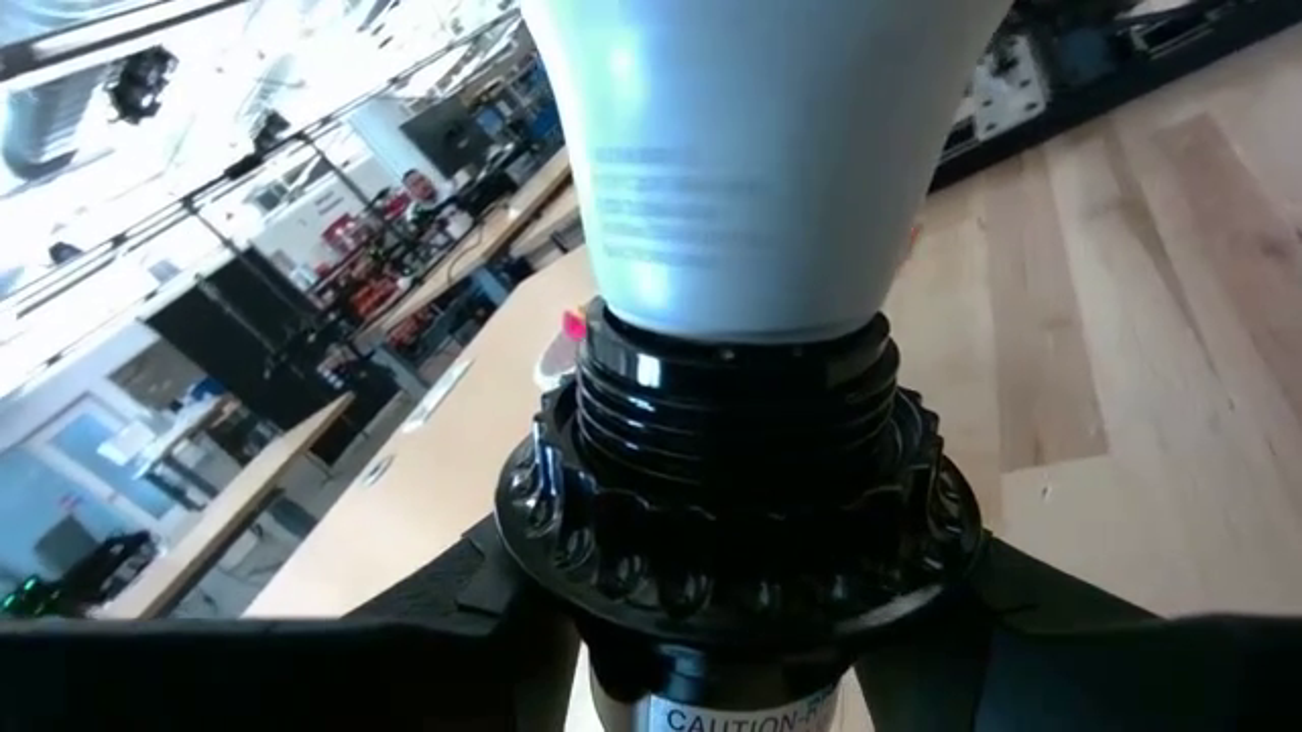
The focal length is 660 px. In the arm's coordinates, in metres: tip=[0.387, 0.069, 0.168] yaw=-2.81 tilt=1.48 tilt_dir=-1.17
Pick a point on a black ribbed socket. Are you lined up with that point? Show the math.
Black ribbed socket: at (737, 478)
Spot straight below the gripper: below the image
Gap right in the image ≈ 0.015 m
Gap up in the image ≈ -0.034 m (as if seen from straight overhead; perspective puts the point's pixel above the landing spot)
Image right, in the arm's axes = (cos(yaw), sin(yaw)) = (cos(-2.81), sin(-2.81)) = (-0.946, -0.326)
Image up, in the arm's axes = (-sin(yaw), cos(yaw)) = (0.326, -0.946)
Move = gap right × image right + gap up × image up = 0.015 × (-0.946, -0.326) + (-0.034) × (0.326, -0.946) = (-0.025, 0.027) m
New position = tip + move = (0.387, 0.069) + (-0.025, 0.027) = (0.362, 0.096) m
Length of the move = √((-0.025)² + 0.027²) = 0.037 m
Lined up (within 0.02 m)? 0.037 ≥ 0.02, so no
